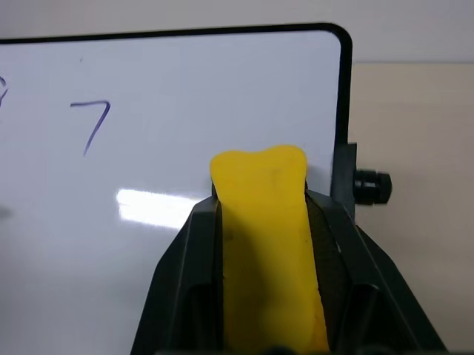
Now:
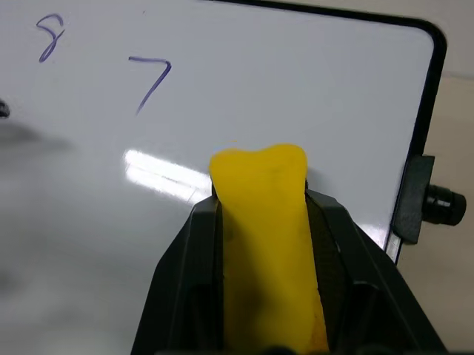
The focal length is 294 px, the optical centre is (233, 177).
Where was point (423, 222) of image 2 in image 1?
[356, 206]
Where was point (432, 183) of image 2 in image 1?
[358, 167]
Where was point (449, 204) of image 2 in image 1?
[374, 184]
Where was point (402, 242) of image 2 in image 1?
hidden
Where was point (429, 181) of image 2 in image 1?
[356, 166]
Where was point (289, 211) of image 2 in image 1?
moved
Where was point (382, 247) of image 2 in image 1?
hidden
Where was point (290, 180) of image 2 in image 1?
moved
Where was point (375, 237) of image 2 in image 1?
hidden
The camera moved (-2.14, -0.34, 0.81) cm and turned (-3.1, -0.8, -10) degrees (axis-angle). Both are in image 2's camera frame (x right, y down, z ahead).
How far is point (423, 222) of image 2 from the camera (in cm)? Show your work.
In image 1: (356, 206)
Lens distortion: small
With the camera's turn undone = (356, 206) rotated by (3.1, 0.8, 10) degrees = (355, 211)
Disparity in x = 355 - 423 = -68 px
Pixels from centre = 355 - 233 = 122 px
Depth = (focal length * move right - pixels from centre * move ahead) / disparity = (294 * (-2.14) - 122 * 0.81) / (-68) = (-629.16 - 98.82) / (-68) = -727.98 / (-68) = 10.7 cm
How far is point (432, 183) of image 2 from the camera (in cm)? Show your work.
In image 1: (358, 167)
Lens distortion: small
With the camera's turn undone = (358, 167) rotated by (3.1, 0.8, 10) degrees = (364, 173)
Disparity in x = 364 - 432 = -68 px
Pixels from centre = 364 - 233 = 131 px
Depth = (focal length * move right - pixels from centre * move ahead) / disparity = (294 * (-2.14) - 131 * 0.81) / (-68) = (-629.16 - 106.11) / (-68) = -735.27 / (-68) = 10.8 cm
